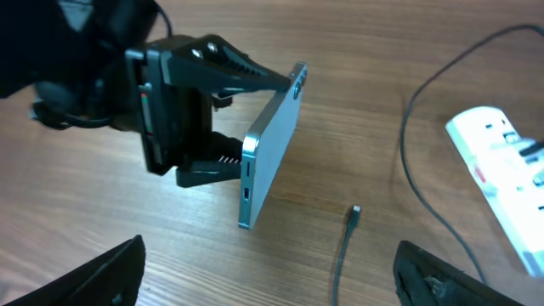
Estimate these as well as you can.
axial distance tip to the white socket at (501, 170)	7.7 inches
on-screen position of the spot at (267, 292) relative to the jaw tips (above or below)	below
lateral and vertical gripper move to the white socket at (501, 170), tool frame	right by 10.1 inches, down by 2.8 inches
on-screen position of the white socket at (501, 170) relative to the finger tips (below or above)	above
